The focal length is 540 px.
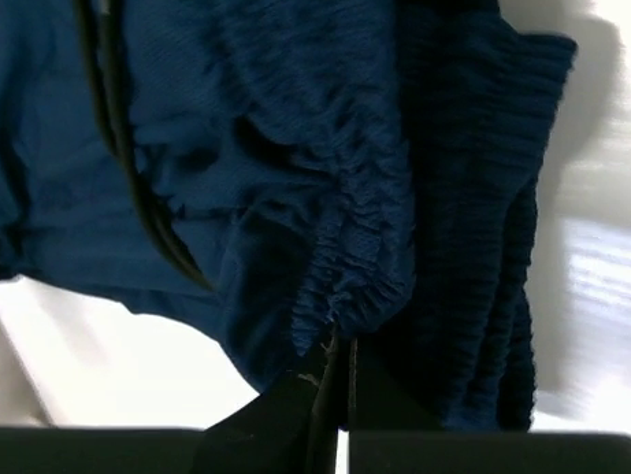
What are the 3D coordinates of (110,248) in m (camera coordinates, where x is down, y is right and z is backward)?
(0.007, -0.115, -0.314)

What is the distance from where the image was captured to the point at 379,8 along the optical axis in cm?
11.6

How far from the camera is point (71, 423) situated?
0.680 metres

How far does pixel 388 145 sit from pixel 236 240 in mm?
61

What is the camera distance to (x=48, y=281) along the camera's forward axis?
0.427 m

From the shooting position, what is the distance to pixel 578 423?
0.170 meters

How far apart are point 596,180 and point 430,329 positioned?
6.0 centimetres

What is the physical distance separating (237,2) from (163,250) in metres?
0.146

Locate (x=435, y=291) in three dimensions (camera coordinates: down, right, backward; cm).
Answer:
(1.4, 3.2, -14.1)

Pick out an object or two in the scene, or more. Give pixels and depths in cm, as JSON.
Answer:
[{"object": "thin dark drawstring", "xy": [126, 147], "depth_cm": 23.6}, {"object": "gathered waistband", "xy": [357, 188], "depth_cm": 13.1}]

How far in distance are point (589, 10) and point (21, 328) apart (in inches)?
26.04

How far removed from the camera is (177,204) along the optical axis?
0.230 m

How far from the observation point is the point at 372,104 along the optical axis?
0.122 m

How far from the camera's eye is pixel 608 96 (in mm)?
127

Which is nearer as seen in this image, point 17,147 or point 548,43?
point 548,43

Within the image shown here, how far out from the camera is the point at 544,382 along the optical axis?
174mm
